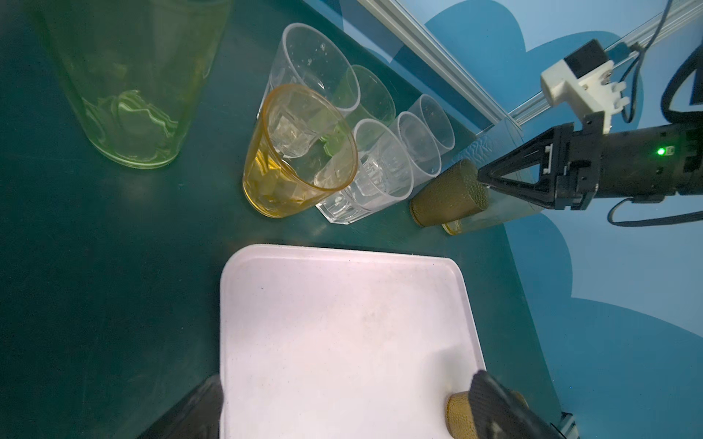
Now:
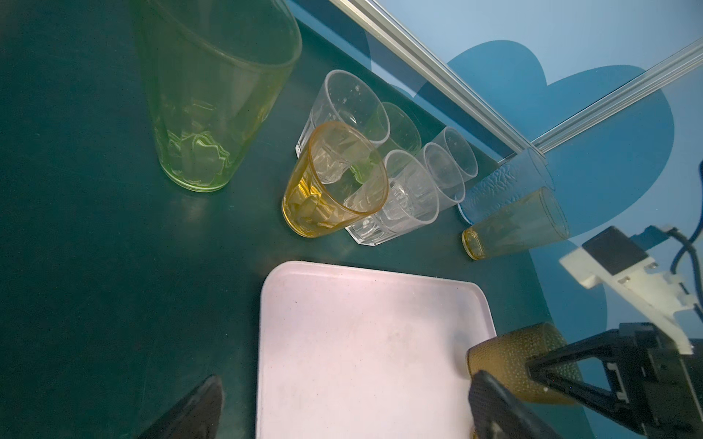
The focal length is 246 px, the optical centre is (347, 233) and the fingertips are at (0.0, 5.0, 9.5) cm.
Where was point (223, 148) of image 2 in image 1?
[157, 111]
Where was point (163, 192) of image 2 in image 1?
[92, 169]
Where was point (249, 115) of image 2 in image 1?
[183, 69]
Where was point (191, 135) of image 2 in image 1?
[110, 97]
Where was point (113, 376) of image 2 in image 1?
[43, 384]
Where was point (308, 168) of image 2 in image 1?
[263, 138]
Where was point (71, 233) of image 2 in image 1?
out of view
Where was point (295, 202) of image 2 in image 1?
[254, 178]
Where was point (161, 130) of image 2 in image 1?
[70, 91]
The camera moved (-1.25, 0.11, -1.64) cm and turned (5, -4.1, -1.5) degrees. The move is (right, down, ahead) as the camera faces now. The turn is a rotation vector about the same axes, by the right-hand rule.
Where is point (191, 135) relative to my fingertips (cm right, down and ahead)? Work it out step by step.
Same point in image 1: (110, 97)
Lens distortion: small
Corrected for the turn = (110, 97) rotated by (-5, 4.1, 1.5) degrees = (153, 126)
Parallax in x = 153 - 191 = -38 px
Pixels from centre = 153 - 347 = -194 px
Depth = (focal length × move right - pixels from centre × move ahead) / parallax = (246 × (-1.25) - (-194) × (-1.64)) / (-38) = (-307.5 - 318.16) / (-38) = -625.66 / (-38) = 16.5 cm
Right of the camera ≈ -10.5 cm
Down from the camera ≈ -6.2 cm
Offset = (right, down, depth) - fingertips = (-10.5, -6.2, 16.5) - (0.0, 5.0, 9.5) = (-10.5, -11.2, 7.0) cm
Would the fingertips close on that exact spot? no
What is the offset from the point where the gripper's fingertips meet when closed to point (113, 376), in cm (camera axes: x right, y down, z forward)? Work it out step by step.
Same point in image 1: (43, 384)
Lens distortion: small
Corrected for the turn = (43, 384) rotated by (-5, 4.1, 1.5) degrees = (65, 393)
Parallax in x = 65 - 113 = -48 px
Pixels from centre = 65 - 347 = -282 px
Depth = (focal length × move right - pixels from centre × move ahead) / parallax = (246 × (-1.25) - (-282) × (-1.64)) / (-48) = (-307.5 - 462.48) / (-48) = -769.98 / (-48) = 16.0 cm
Right of the camera ≈ -15.3 cm
Down from the camera ≈ 8.7 cm
Offset = (right, down, depth) - fingertips = (-15.3, 8.7, 16.0) - (0.0, 5.0, 9.5) = (-15.3, 3.7, 6.5) cm
Would the fingertips close on that exact spot? no
